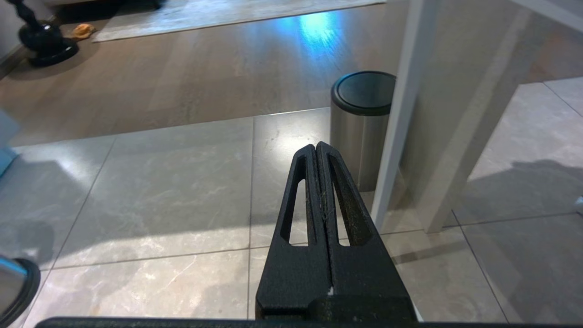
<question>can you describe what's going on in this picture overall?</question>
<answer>it's an indoor view looking down past a black gripper at a floor that's part pale tile and part wood. a metal cylinder with a dark top stands beside a pale upright panel, and there's a light rug toward the back.</answer>
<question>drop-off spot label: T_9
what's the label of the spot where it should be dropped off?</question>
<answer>the drop-off spot label is T_9.</answer>
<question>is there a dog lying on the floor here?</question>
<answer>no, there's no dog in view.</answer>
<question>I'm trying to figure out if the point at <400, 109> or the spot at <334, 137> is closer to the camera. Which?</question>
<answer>the point at <400, 109></answer>
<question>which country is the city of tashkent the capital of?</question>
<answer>uzbekistan</answer>
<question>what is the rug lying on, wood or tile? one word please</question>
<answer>wood</answer>
